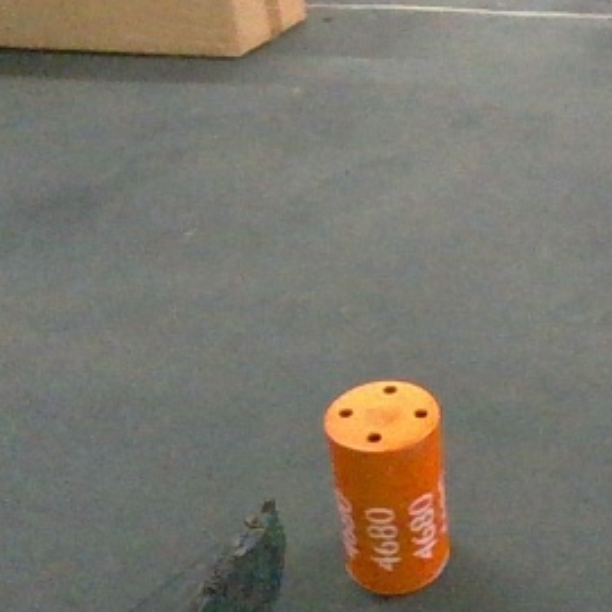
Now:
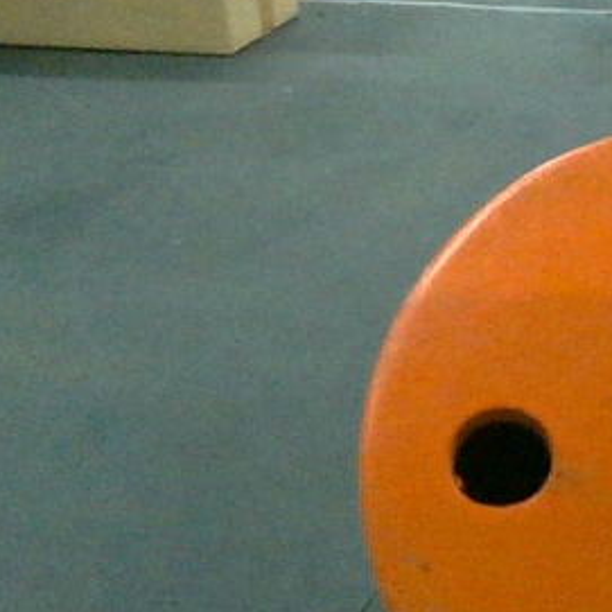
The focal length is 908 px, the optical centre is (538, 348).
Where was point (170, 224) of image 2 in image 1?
[180, 217]
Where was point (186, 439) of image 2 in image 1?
[198, 419]
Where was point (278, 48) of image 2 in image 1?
[286, 51]
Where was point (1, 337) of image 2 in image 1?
[15, 324]
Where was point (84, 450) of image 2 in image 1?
[98, 429]
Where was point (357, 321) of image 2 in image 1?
[366, 309]
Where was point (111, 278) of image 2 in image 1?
[123, 268]
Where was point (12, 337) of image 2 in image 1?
[26, 324]
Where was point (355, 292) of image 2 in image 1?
[363, 281]
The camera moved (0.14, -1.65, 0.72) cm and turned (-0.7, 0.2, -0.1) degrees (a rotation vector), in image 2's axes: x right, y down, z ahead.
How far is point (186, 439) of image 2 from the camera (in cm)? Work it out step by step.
Same point in image 1: (198, 419)
Lens distortion: small
Without the rotation = (198, 419) rotated by (0.7, -0.2, 0.1) degrees = (195, 407)
Shift in y = 407 - 439 = -32 px
Pixels from centre = 407 - 348 = 59 px
Depth = (focal length × move down - pixels from centre × move ahead) / shift = (908 × (-1.65) - 59 × 0.72) / (-32) = (-1498.2 - 42.48) / (-32) = -1540.68 / (-32) = 48.1 cm
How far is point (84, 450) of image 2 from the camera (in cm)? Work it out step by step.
Same point in image 1: (98, 429)
Lens distortion: small
Without the rotation = (98, 429) rotated by (0.7, -0.2, 0.1) degrees = (94, 417)
Shift in y = 417 - 450 = -33 px
Pixels from centre = 417 - 348 = 69 px
Depth = (focal length × move down - pixels from centre × move ahead) / shift = (908 × (-1.65) - 69 × 0.72) / (-33) = (-1498.2 - 49.68) / (-33) = -1547.88 / (-33) = 46.9 cm
